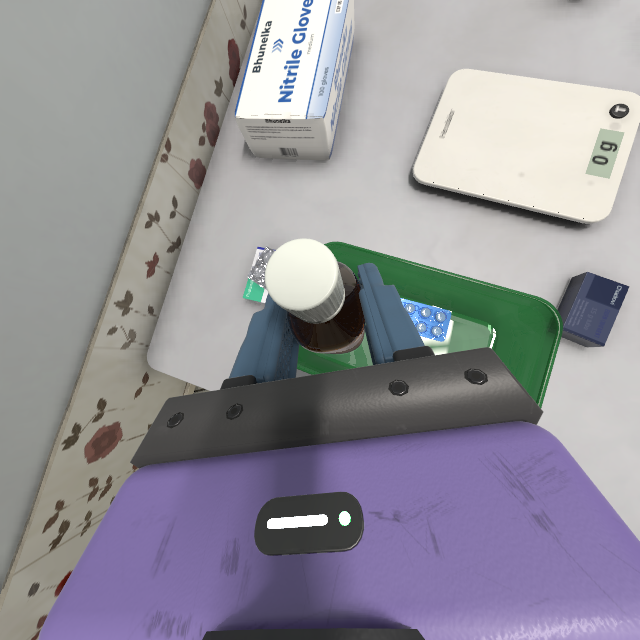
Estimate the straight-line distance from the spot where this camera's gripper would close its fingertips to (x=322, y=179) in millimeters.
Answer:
272

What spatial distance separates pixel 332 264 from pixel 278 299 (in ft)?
0.068

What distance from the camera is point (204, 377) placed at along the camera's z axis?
336 mm

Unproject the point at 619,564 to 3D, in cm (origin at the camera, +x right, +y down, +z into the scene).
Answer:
(3.8, 3.1, 3.1)

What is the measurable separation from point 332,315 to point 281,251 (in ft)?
0.118

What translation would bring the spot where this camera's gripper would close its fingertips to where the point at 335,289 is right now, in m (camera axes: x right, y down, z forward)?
(0.001, 0.007, -0.073)

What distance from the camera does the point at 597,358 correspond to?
0.266m

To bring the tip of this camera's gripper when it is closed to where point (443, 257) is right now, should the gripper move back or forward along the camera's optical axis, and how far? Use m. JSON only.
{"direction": "forward", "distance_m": 0.156}

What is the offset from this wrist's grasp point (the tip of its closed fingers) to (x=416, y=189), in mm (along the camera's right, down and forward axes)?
(125, -157, 174)

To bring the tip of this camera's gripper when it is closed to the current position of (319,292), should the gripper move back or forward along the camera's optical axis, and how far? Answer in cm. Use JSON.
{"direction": "back", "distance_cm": 7.6}

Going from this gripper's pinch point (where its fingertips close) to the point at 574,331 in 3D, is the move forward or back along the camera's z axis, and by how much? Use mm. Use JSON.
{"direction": "forward", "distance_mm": 103}

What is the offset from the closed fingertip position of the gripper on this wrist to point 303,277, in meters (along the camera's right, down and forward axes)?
(-0.009, 0.003, -0.074)

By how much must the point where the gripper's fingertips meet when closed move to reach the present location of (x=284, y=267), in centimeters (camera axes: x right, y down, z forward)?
(-1.5, 0.0, -7.2)

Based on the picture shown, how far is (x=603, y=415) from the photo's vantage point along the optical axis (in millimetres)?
257

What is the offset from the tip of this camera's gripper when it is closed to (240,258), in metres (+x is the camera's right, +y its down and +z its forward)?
(-0.119, -0.072, 0.202)

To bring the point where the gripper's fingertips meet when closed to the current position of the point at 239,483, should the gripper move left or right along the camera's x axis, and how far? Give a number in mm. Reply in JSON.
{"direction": "left", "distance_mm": 20}

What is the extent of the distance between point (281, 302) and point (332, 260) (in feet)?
0.069

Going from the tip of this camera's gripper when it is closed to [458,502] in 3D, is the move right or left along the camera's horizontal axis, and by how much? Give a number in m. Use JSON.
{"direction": "right", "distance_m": 0.019}

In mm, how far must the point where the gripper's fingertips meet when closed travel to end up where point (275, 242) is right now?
228

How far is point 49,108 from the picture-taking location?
0.214 m
